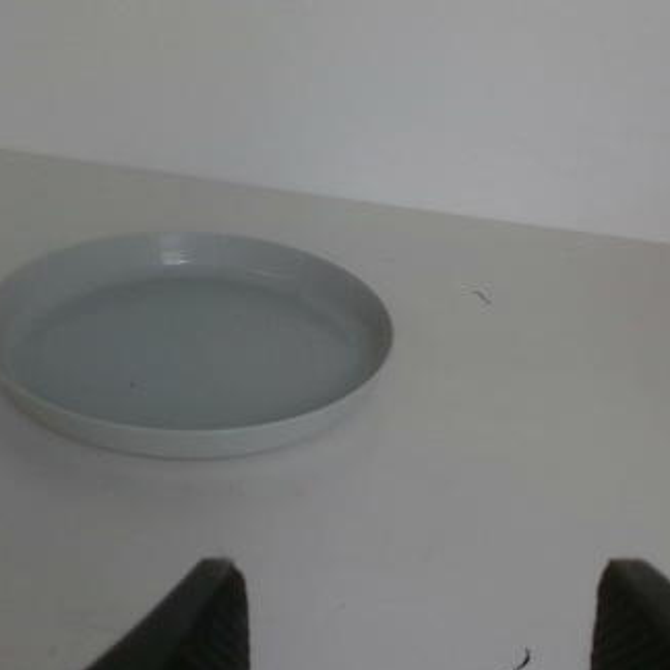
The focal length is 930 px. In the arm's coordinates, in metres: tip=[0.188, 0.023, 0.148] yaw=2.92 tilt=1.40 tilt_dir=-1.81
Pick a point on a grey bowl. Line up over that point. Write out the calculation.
Grey bowl: pixel (189, 336)
Going straight down, the gripper lands: below the image
Offset right in the image ~ -0.086 m
Offset up in the image ~ 0.312 m
Image right, in the arm's axes = (cos(yaw), sin(yaw)) = (cos(2.92), sin(2.92)) = (-0.976, 0.220)
Image up, in the arm's axes = (-sin(yaw), cos(yaw)) = (-0.220, -0.976)
Move = offset right * image right + offset up * image up = -0.086 * (-0.976, 0.220) + 0.312 * (-0.220, -0.976) = (0.015, -0.323) m
Goal = tip + move = (0.188, 0.023) + (0.015, -0.323) = (0.203, -0.300) m
Distance to move = sqrt(0.015**2 + (-0.323)**2) = 0.323 m
Lined up before the move (within 0.02 m)? 0.323 >= 0.02, so no
